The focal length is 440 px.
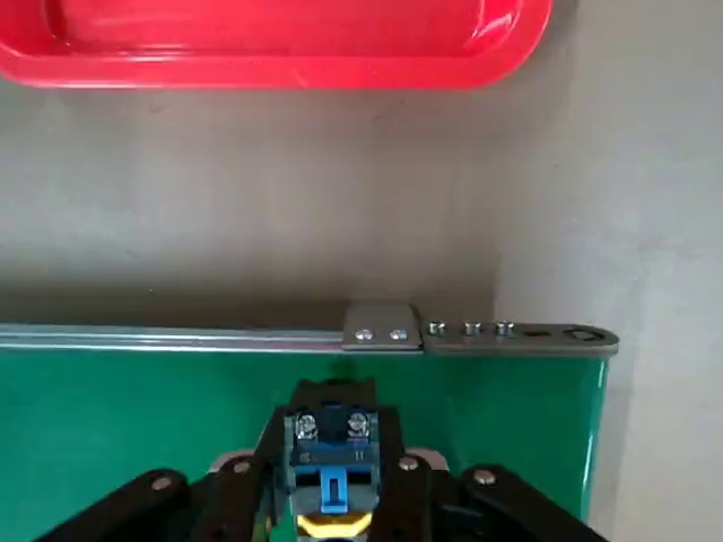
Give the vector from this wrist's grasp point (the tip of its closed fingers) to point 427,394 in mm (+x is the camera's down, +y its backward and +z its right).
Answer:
(-3, -28, 36)

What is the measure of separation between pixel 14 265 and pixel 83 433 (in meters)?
0.121

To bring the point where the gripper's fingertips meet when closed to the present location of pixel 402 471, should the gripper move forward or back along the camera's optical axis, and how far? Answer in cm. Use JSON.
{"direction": "back", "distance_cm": 4.9}

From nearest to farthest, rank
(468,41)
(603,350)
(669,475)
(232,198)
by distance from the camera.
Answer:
(603,350) < (468,41) < (232,198) < (669,475)

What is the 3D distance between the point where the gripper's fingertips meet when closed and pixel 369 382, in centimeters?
1.9

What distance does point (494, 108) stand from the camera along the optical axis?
0.222 meters

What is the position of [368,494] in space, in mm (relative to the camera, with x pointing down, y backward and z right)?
(67, -132, 2)

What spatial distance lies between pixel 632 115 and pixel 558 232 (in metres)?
0.067

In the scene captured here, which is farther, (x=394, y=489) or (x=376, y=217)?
(x=376, y=217)

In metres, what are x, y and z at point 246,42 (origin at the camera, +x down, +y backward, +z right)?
(-0.115, -0.216, -0.058)

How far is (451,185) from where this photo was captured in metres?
0.231

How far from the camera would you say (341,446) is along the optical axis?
13.4 centimetres

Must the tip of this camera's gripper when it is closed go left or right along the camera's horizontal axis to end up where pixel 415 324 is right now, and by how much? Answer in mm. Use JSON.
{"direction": "right", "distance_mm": 32}

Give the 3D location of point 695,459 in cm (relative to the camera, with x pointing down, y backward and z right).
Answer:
(11.1, -26.0, 19.8)

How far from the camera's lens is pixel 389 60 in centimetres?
18.9

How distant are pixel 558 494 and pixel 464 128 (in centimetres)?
17.8

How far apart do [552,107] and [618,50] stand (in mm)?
40

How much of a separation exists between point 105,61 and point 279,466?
0.622 feet

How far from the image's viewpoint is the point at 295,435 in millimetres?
135

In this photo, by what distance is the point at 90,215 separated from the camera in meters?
0.242

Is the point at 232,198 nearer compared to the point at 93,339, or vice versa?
the point at 93,339

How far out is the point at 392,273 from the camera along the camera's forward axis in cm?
24.2

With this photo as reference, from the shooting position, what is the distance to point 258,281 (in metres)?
0.246

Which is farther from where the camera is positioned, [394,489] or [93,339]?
[93,339]

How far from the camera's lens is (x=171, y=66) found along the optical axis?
194 millimetres

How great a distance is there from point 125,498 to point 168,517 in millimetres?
10

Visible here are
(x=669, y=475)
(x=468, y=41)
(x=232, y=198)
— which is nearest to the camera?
(x=468, y=41)
